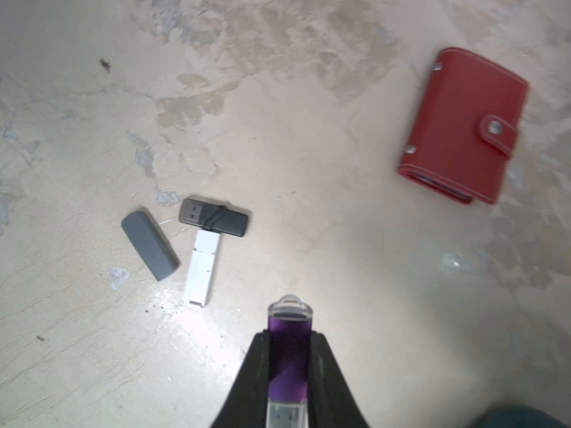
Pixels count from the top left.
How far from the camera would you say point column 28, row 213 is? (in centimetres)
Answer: 20.0 cm
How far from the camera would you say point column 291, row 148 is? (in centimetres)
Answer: 20.9 cm
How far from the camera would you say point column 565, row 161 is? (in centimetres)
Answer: 21.2 cm
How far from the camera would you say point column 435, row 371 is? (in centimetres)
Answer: 19.6 cm
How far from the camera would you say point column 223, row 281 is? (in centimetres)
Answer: 19.9 cm
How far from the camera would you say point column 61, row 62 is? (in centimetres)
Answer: 21.1 cm
